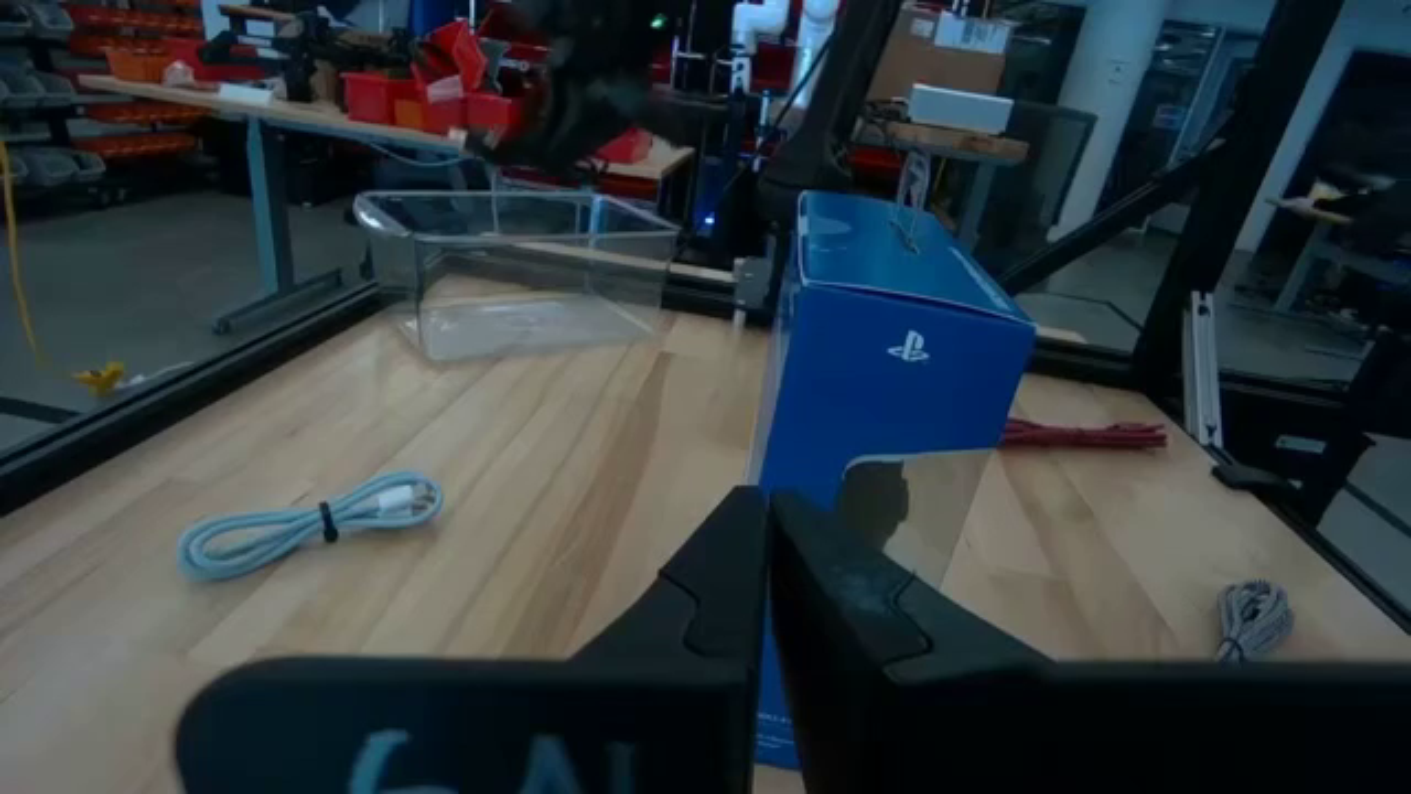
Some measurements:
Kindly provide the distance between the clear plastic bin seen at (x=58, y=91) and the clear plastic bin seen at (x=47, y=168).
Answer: About 41.3 cm
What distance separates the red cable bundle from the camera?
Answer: About 56.3 cm
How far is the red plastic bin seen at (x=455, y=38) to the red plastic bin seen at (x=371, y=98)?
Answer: About 32.3 cm
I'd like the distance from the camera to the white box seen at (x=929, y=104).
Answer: About 215.9 cm
